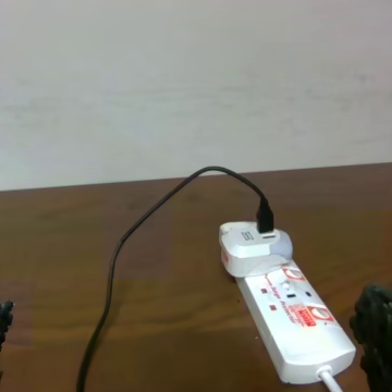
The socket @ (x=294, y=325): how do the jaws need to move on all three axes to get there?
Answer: Shift 10.5 cm right, 15.2 cm down and 15.3 cm forward.
